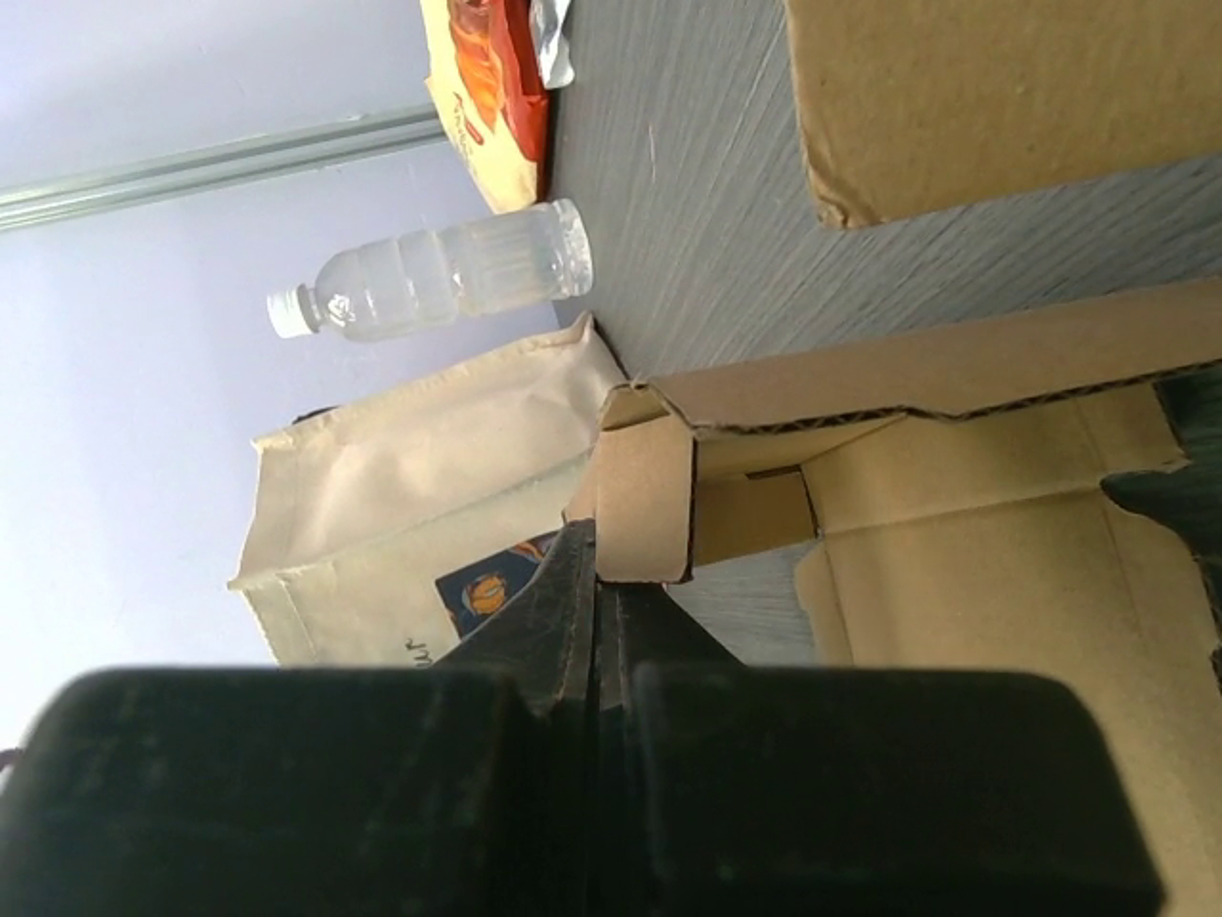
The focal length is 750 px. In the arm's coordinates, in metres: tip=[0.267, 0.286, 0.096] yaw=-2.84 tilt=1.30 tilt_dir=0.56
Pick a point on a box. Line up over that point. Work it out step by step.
Box: pixel (948, 459)
Spot straight below the gripper: (963, 450)
Gap right in the image ≈ -0.002 m
Gap up in the image ≈ -0.006 m
Image right, in the arm's axes = (cos(yaw), sin(yaw)) = (cos(-2.84), sin(-2.84)) = (-0.955, -0.297)
Image up, in the arm's axes = (-sin(yaw), cos(yaw)) = (0.297, -0.955)
Move = gap right * image right + gap up * image up = -0.002 * (-0.955, -0.297) + (-0.006) * (0.297, -0.955) = (0.000, 0.006) m
Goal = tip + move = (0.267, 0.286) + (0.000, 0.006) = (0.267, 0.292) m
Length of the move = sqrt(0.000^2 + 0.006^2) = 0.006 m
Lined up to begin with (within 0.02 m)? 0.006 < 0.02, so yes
